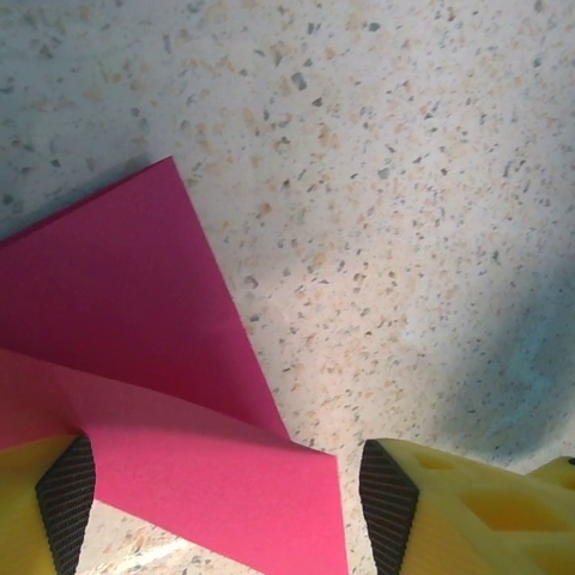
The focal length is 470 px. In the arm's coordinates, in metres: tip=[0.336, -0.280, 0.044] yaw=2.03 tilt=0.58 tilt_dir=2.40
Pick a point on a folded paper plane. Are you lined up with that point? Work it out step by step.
Folded paper plane: at (113, 324)
Spot straight below the gripper: (180, 410)
Error right in the picture ≈ -0.013 m
Error up in the picture ≈ 0.023 m
Picture right, in the arm's axes = (cos(yaw), sin(yaw)) = (cos(2.03), sin(2.03)) = (-0.443, 0.896)
Picture up, in the arm's axes = (-sin(yaw), cos(yaw)) = (-0.896, -0.443)
Move = error right · picture right + error up · picture up = -0.013 · (-0.443, 0.896) + 0.023 · (-0.896, -0.443) = (-0.015, -0.022) m
Target = tip + move = (0.336, -0.280) + (-0.015, -0.022) = (0.321, -0.302) m
Length of the move = √((-0.015)² + (-0.022)²) = 0.027 m
Lined up (within 0.02 m)? 0.027 ≥ 0.02, so no
